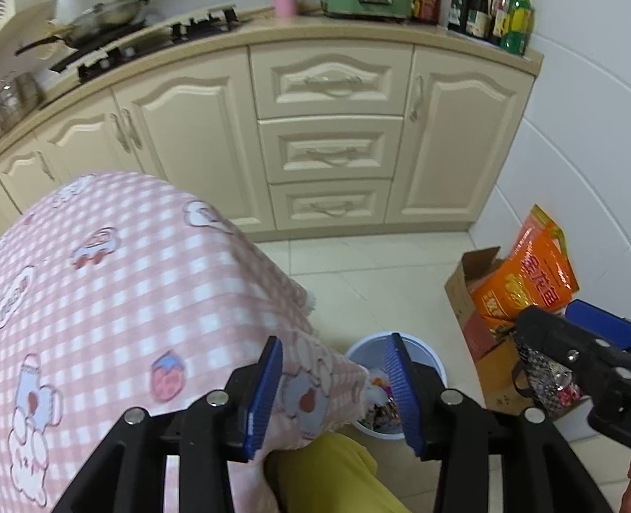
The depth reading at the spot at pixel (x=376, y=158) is 837 mm.
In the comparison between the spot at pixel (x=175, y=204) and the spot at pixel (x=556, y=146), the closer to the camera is the spot at pixel (x=175, y=204).
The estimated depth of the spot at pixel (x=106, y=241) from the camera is 222 mm.
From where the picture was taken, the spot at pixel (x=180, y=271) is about 196 mm away.
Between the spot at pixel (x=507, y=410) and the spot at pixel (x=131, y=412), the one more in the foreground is the spot at pixel (x=131, y=412).
